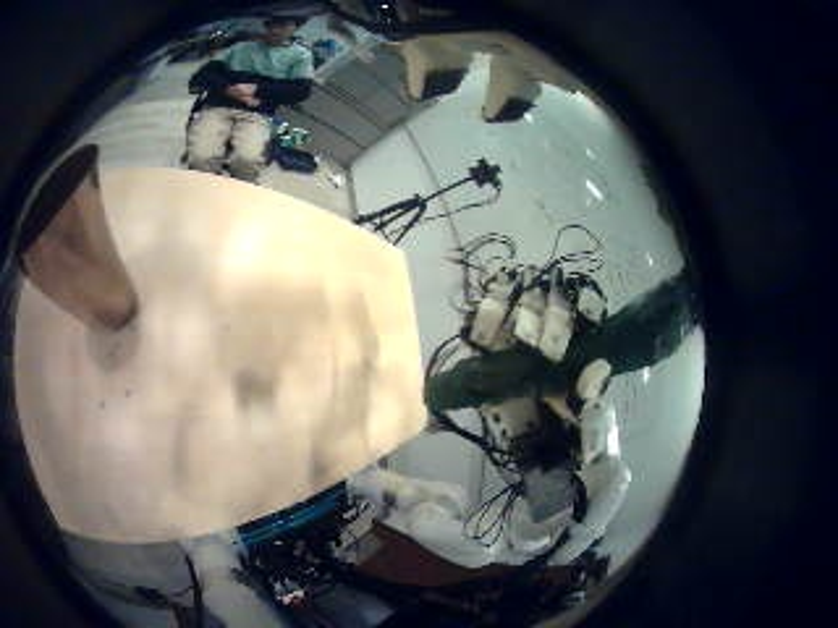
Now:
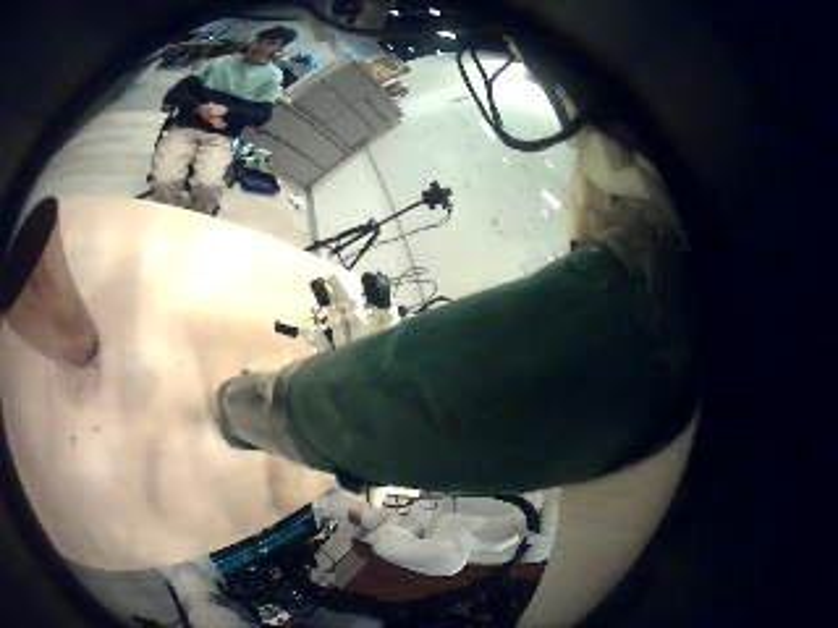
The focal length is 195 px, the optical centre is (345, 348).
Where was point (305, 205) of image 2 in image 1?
[344, 184]
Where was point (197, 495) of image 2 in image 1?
[233, 464]
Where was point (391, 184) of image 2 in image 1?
[433, 163]
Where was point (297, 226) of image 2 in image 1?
[337, 204]
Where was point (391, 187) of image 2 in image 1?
[433, 165]
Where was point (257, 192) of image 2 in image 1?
[296, 171]
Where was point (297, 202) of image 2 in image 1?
[336, 181]
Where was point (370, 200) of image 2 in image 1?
[412, 178]
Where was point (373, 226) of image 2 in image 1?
[418, 202]
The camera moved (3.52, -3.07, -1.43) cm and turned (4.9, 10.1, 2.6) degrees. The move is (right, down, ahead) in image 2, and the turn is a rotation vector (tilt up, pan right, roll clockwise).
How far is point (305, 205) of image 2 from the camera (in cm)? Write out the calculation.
In image 1: (344, 184)
Lens distortion: too large to triangulate
Depth by eye ≈ 175.5 cm
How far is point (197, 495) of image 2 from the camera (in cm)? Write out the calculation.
In image 1: (233, 464)
Lens distortion: too large to triangulate
Depth by eye ≈ 24.9 cm
